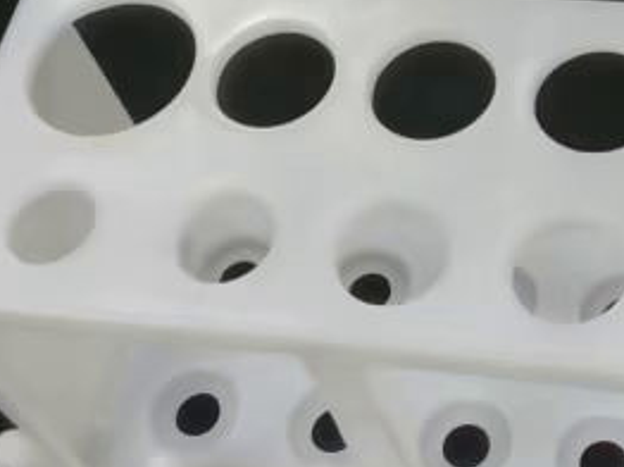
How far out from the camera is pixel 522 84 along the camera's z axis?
241mm

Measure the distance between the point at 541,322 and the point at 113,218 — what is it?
0.075m

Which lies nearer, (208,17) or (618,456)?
(208,17)

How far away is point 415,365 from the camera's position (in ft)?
0.735

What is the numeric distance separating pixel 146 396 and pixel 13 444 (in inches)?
2.93

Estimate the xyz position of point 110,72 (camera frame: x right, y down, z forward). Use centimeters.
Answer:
(-5.1, -4.2, 38.1)

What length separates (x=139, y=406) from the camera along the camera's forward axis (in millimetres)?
321

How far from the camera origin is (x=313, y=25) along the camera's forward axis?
0.847ft

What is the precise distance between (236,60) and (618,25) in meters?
0.069

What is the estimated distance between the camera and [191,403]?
1.064 ft

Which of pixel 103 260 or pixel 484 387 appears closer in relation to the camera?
pixel 103 260

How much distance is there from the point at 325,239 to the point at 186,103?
0.039m

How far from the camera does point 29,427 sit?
290mm

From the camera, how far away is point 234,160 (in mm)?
246

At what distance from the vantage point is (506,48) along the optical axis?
0.245 m

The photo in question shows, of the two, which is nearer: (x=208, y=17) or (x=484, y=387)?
(x=208, y=17)

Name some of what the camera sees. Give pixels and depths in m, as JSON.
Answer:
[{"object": "rack", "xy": [501, 260], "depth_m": 0.225}]

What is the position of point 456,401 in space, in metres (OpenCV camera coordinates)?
(0.030, 0.035, 0.306)
